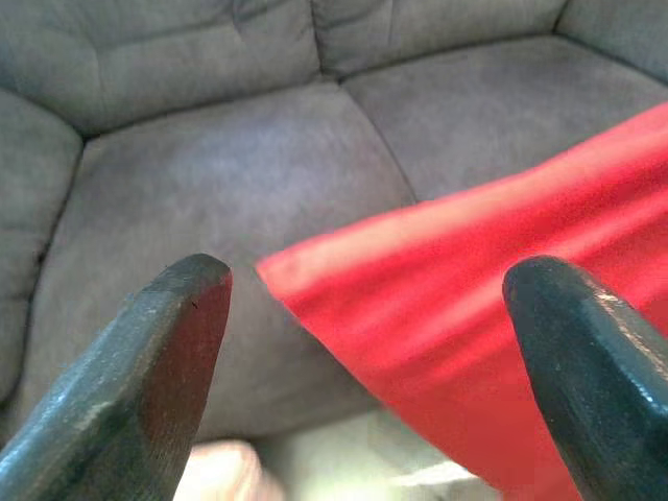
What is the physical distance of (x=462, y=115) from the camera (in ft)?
2.043

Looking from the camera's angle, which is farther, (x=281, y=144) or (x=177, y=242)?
(x=281, y=144)

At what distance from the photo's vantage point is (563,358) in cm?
7.4

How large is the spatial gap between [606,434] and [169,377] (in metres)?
0.068

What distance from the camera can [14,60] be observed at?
0.643 meters

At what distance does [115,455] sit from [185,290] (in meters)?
0.029

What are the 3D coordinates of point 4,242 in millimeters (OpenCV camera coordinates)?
(-381, -8, 482)

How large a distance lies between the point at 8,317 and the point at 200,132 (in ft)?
1.195

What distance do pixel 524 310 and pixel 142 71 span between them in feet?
2.505

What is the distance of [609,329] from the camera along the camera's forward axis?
0.066 meters

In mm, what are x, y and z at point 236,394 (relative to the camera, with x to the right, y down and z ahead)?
(-110, 158, 461)

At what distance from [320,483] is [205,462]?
35.3cm

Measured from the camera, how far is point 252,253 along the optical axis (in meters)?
0.481

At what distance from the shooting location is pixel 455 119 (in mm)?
619

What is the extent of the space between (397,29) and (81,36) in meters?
0.524

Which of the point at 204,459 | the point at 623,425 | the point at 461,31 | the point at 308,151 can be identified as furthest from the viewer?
the point at 461,31

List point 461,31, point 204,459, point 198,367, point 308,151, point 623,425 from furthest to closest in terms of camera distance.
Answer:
point 461,31
point 308,151
point 204,459
point 198,367
point 623,425

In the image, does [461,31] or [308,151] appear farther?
[461,31]

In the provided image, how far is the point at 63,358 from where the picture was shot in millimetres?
435

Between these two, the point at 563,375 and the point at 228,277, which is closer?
the point at 563,375

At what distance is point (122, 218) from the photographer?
0.540m

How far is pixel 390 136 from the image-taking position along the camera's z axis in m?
0.625

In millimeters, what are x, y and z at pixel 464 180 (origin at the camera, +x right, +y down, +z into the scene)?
(166, -90, 546)
